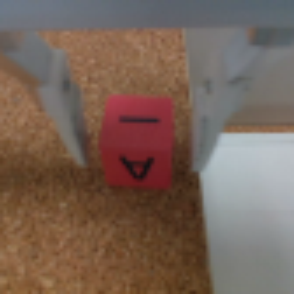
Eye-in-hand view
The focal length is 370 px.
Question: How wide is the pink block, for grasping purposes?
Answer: 3.1 centimeters

